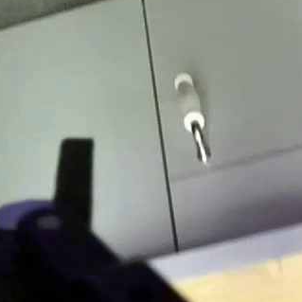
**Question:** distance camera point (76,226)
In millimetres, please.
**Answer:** 121 mm

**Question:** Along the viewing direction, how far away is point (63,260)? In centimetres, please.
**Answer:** 10.8 cm

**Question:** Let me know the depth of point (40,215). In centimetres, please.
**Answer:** 12.2 cm

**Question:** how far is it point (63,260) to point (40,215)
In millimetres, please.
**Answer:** 16 mm

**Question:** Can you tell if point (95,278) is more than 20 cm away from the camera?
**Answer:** no

